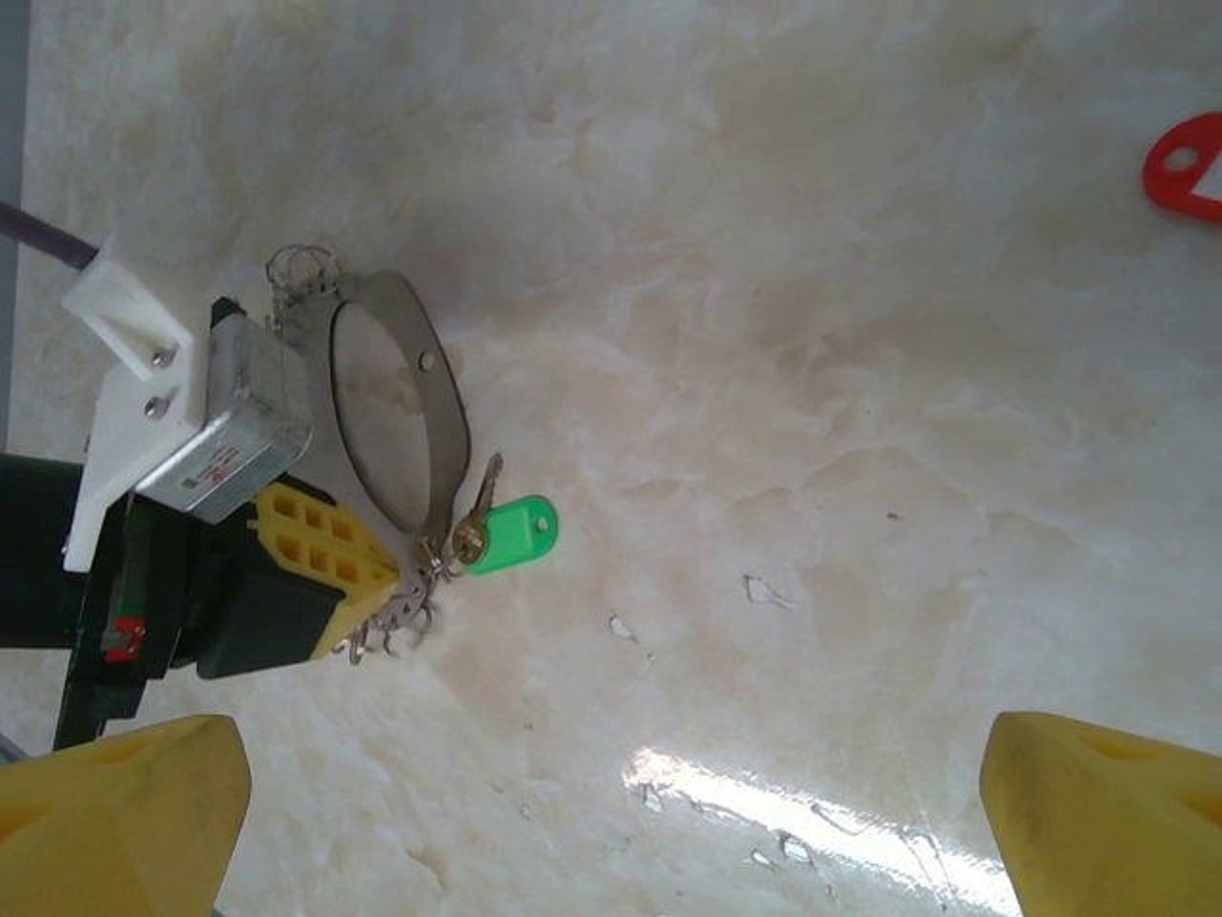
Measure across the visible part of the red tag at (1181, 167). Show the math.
Physical size ≈ 2.0 cm
Opposite edges: (1181, 123), (1181, 213)
Size in the image = 213 − 123 = 90 px
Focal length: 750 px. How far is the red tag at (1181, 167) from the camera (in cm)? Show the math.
Depth = focal length × physical size ÷ size in the image = 750 × 2.0 ÷ 90 = 16.7 cm
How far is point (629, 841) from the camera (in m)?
0.24
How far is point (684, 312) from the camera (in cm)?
23.6
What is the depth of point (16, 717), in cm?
57.1
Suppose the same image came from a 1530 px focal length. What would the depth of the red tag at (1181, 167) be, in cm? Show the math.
Depth = focal length × physical size ÷ size in the image = 1530 × 2.0 ÷ 90 = 34.0 cm
